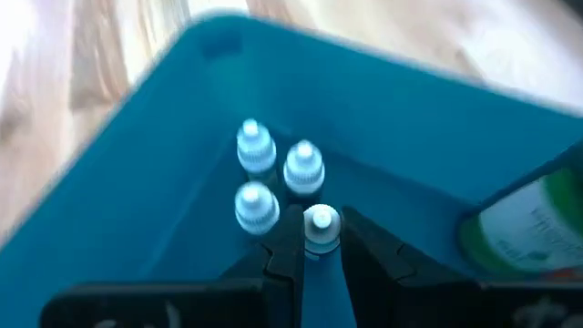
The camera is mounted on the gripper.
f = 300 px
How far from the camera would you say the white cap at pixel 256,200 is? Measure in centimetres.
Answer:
Roughly 11 centimetres.
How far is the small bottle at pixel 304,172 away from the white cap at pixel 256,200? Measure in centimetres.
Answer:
Best guess: 2 centimetres.
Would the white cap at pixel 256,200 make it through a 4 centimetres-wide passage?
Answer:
yes
